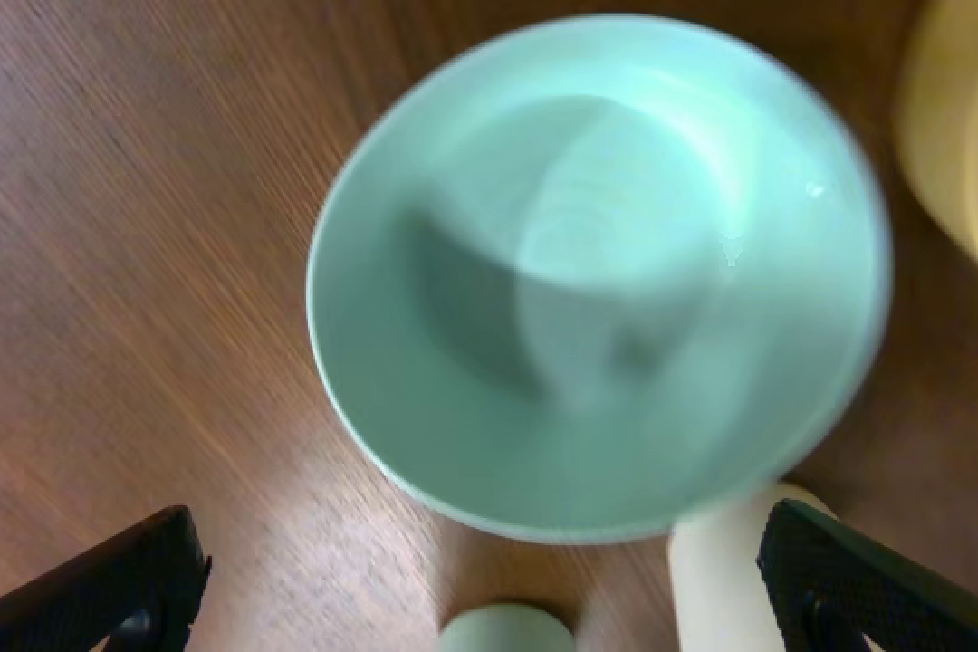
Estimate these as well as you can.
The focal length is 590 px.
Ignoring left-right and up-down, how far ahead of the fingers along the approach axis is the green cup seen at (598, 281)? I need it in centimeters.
Roughly 8.7 centimeters
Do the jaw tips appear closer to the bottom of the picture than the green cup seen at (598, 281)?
Yes
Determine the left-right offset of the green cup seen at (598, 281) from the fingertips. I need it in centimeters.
Right by 3.2 centimeters
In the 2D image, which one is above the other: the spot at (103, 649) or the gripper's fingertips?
The gripper's fingertips
